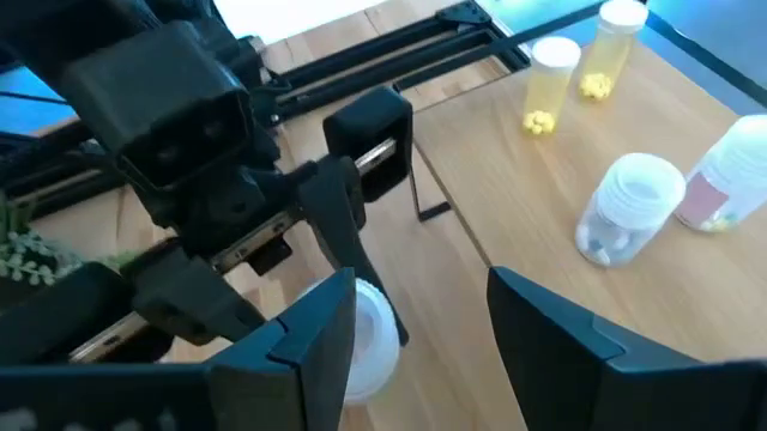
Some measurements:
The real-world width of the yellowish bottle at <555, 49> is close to 2.4 centimeters.
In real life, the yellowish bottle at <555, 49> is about 6.5 centimeters long.
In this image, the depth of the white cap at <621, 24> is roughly 22.9 centimeters.
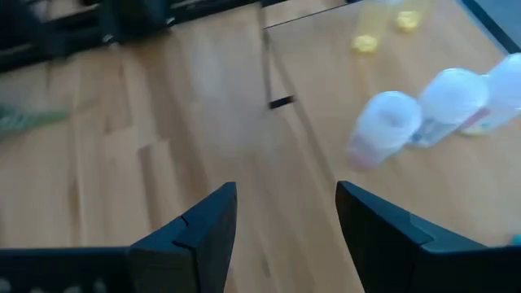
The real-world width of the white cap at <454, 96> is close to 4.3 centimeters.
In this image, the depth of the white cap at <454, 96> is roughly 16.2 centimeters.
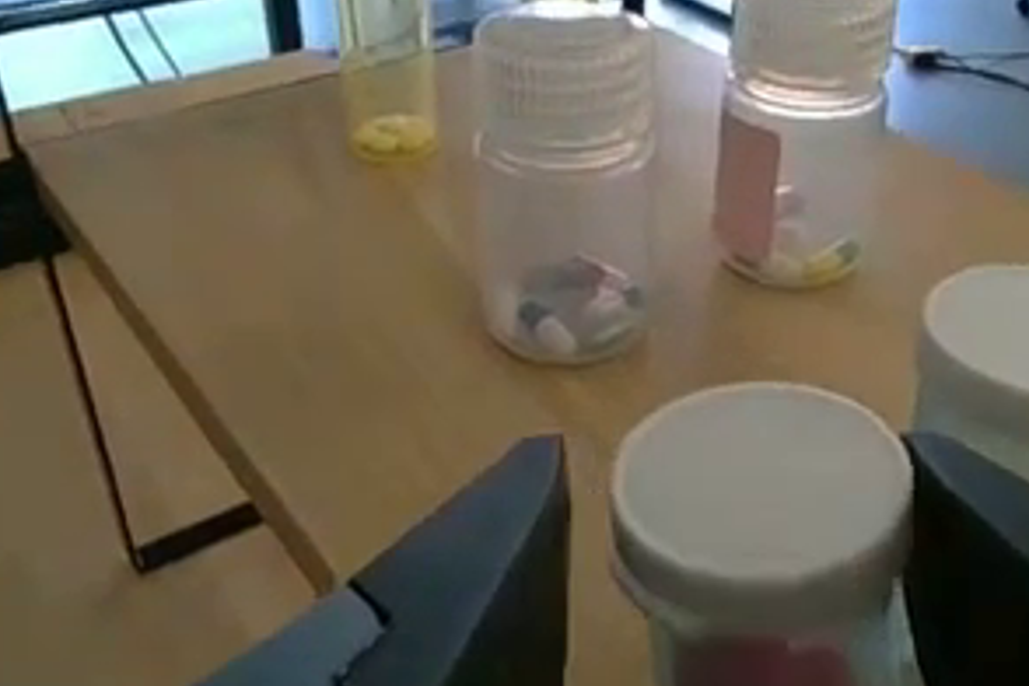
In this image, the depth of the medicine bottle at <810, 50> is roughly 22.1 centimeters.
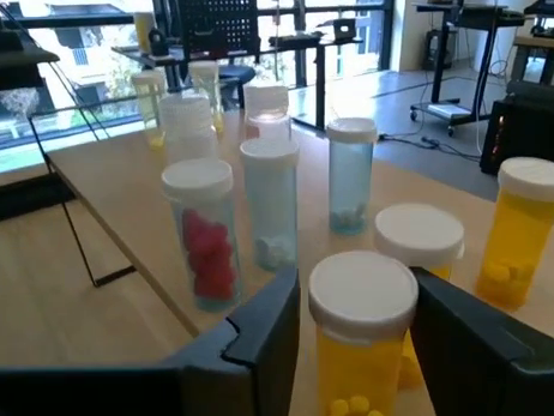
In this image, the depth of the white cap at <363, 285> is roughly 9.1 centimeters.
